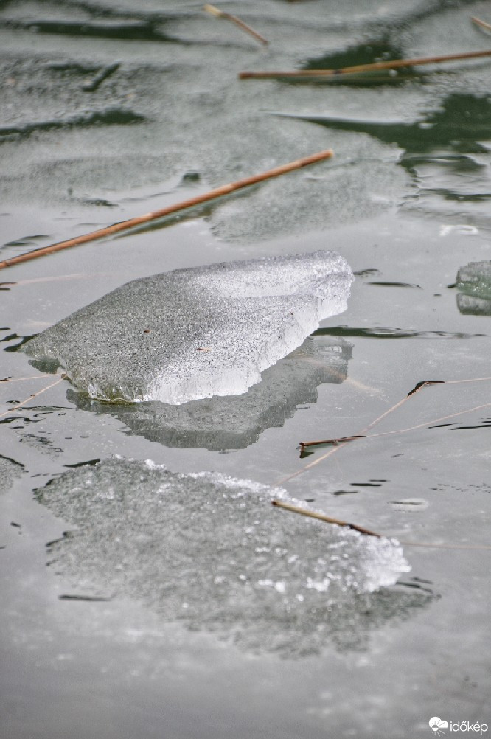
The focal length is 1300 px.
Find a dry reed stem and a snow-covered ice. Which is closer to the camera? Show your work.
Dry reed stem: pixel (350, 438), depth ~ 137.3 cm
Snow-covered ice: pixel (195, 329), depth ~ 152.5 cm
Compare the depths: 137.3 < 152.5
Closer to the camera: dry reed stem
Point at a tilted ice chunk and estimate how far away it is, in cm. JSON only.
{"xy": [222, 558], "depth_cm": 120.4}
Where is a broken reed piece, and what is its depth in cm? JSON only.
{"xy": [323, 518], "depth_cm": 124.3}
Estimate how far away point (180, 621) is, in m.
1.155
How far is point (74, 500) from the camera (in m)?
1.280
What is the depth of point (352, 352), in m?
1.530
